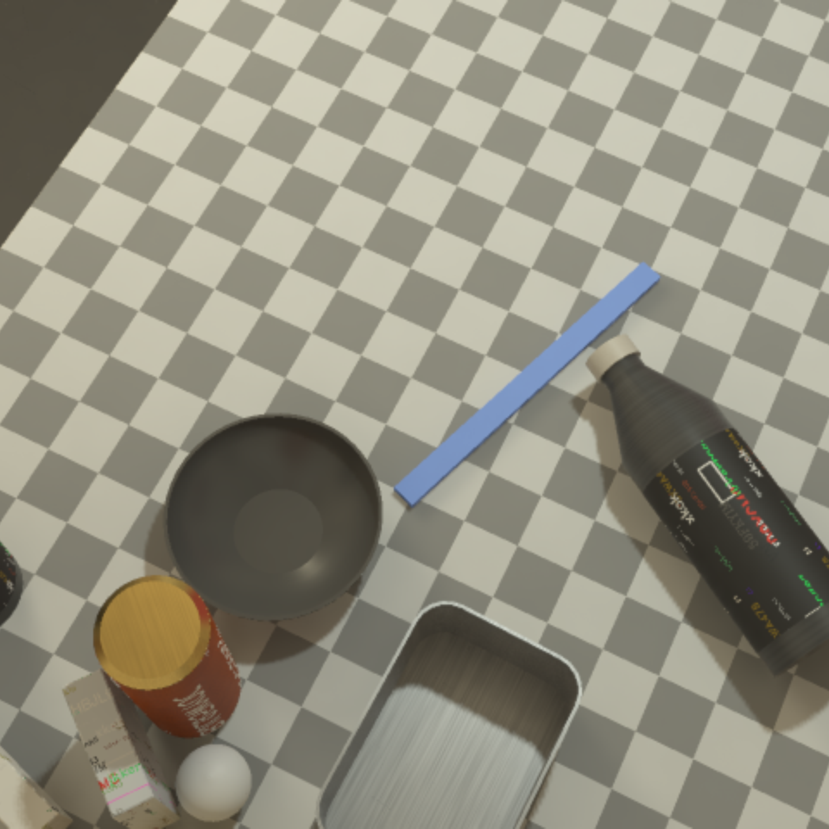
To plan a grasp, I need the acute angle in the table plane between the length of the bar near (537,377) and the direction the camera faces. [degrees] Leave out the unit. 45
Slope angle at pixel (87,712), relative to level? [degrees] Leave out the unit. 0
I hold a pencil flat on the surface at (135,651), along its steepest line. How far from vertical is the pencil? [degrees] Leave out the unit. 90
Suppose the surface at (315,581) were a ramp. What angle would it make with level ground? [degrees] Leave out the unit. 33
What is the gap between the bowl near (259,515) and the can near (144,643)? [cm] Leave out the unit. 1.3
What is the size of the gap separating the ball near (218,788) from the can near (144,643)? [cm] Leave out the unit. 0.9
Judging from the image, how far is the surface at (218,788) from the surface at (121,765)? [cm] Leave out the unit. 6.2
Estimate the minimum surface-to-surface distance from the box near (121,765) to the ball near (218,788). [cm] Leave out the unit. 0.4
